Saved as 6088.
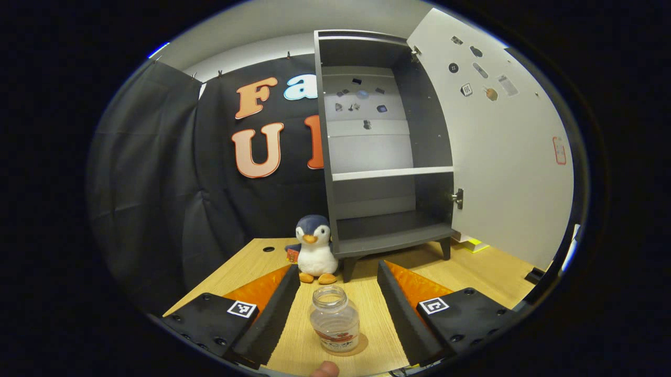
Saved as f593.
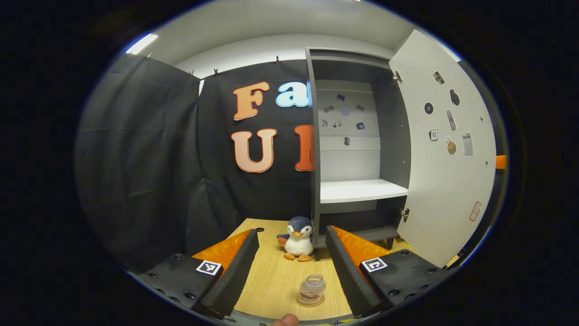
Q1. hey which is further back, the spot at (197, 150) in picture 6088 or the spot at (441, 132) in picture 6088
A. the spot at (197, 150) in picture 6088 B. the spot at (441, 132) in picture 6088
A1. A

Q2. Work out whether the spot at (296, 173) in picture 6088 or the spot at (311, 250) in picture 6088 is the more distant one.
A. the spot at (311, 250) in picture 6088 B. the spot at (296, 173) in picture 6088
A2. B

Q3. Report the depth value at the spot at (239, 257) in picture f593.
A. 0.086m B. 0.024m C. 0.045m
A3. A

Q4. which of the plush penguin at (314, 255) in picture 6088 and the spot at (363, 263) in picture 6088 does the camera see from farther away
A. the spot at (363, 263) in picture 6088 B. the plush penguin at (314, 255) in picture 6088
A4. A

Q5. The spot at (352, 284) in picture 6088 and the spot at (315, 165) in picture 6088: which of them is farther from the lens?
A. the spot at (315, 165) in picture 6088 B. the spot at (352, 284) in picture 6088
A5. A

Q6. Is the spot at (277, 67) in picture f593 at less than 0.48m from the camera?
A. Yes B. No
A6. B

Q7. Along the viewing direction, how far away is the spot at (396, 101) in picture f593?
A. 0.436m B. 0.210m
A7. A

